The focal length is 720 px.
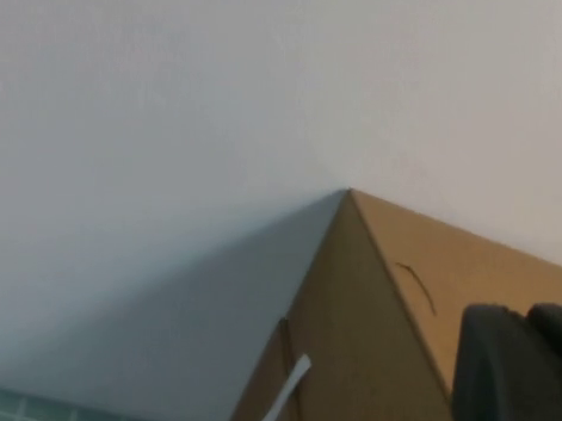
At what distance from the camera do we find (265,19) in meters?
0.439

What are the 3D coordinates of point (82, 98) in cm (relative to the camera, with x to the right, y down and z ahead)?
(-12.7, -7.2, 45.7)

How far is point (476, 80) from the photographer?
1.555 ft

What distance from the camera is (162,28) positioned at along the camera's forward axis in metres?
0.436

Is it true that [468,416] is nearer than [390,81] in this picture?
Yes

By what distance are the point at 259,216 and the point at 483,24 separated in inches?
7.63

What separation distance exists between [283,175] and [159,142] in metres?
0.089

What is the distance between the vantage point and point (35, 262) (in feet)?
1.715

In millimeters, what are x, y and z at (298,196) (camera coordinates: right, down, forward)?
(13, -10, 511)

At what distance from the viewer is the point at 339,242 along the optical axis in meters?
0.503

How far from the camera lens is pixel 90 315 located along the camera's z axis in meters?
0.553

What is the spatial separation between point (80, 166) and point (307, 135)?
0.155m

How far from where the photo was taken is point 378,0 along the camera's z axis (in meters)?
0.440

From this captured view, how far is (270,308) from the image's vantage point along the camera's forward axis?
0.564 m

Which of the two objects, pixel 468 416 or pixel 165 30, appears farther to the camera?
pixel 165 30

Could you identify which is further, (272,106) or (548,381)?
(272,106)

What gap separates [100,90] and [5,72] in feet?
0.194

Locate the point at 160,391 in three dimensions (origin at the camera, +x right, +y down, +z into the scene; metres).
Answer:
(-0.100, 0.151, 0.597)

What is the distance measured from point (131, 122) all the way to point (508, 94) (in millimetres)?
246

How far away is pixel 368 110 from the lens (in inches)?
18.83

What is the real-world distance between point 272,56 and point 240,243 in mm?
146
